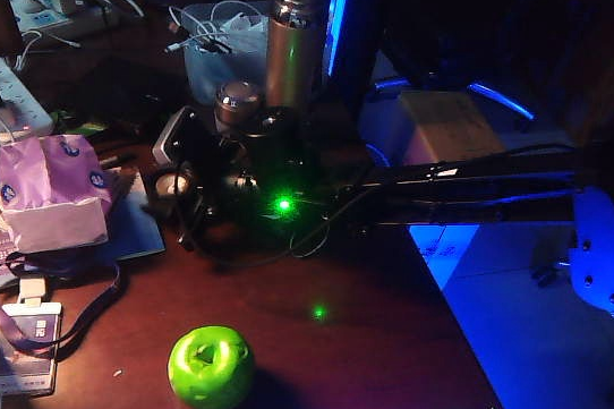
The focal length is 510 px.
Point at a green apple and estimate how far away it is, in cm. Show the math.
Location: (210, 367)
Endpoints: (168, 369), (253, 369)
Apparent span = 253 - 168 = 85 px
Real span ≈ 7.8 cm
Distance = focal length × real span / apparent span = 510 × 7.8 / 85 = 46.8 cm
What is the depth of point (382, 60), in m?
2.223
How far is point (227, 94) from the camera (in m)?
0.720
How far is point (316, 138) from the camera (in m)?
0.776
